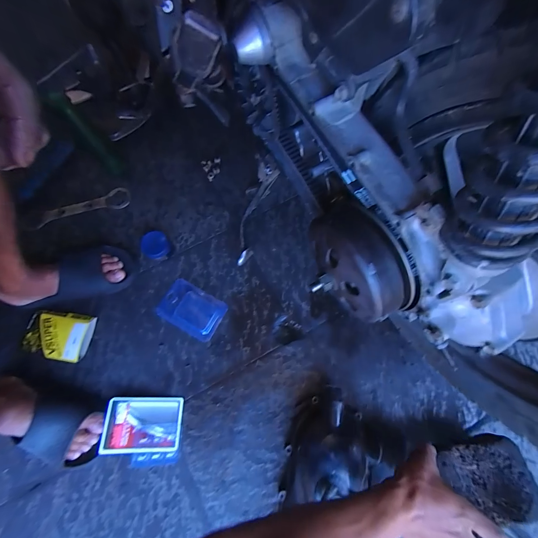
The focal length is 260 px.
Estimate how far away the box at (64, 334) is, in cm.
55.5
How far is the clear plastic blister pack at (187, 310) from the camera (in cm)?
57.3
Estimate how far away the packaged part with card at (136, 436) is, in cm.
49.7
